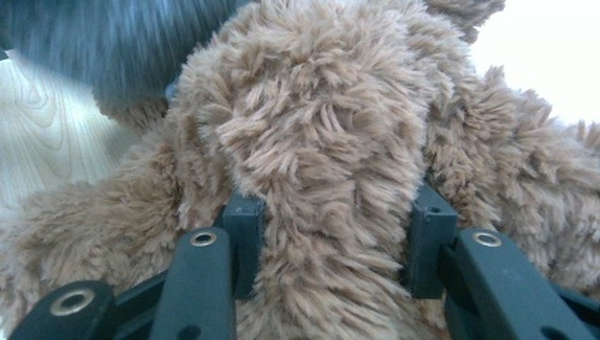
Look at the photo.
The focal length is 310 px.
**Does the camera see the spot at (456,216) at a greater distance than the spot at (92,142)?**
No.

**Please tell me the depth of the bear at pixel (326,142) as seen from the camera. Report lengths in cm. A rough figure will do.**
8 cm.

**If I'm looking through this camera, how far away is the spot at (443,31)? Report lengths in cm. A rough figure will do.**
9 cm.

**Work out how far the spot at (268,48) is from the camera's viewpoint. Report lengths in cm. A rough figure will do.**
8 cm.

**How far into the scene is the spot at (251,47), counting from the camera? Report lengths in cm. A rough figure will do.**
8 cm.

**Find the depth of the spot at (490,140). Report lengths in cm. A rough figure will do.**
9 cm.

